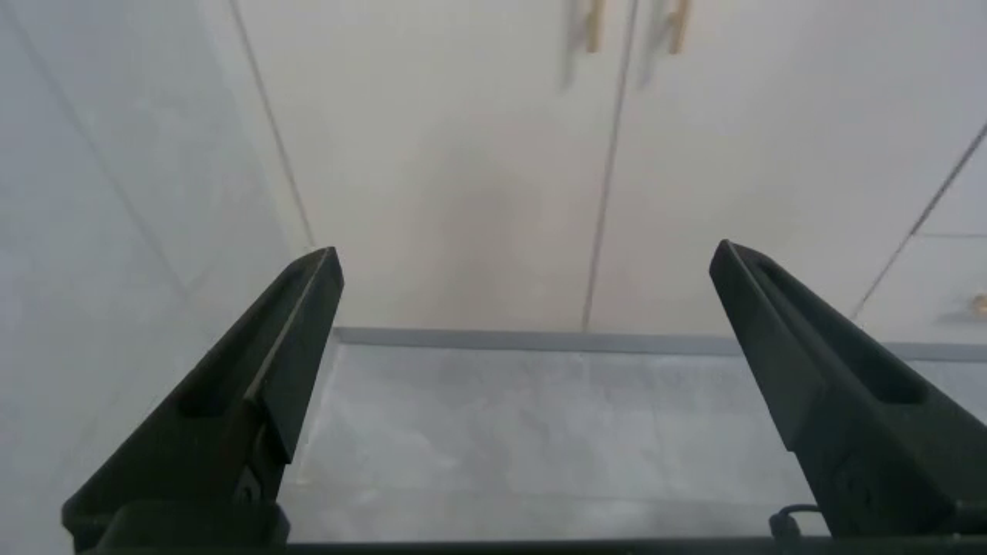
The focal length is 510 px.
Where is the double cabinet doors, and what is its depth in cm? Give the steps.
Location: (461, 154)
Opposite edges: (290, 167), (950, 167)
Size in pixels = 950 - 290 = 660 px
Physical size ≈ 74.6 cm
Depth = focal length × physical size / size in pixels = 510 × 74.6 / 660 = 57.6 cm
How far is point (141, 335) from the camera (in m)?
0.436
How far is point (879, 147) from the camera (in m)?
0.540
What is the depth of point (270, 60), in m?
0.508
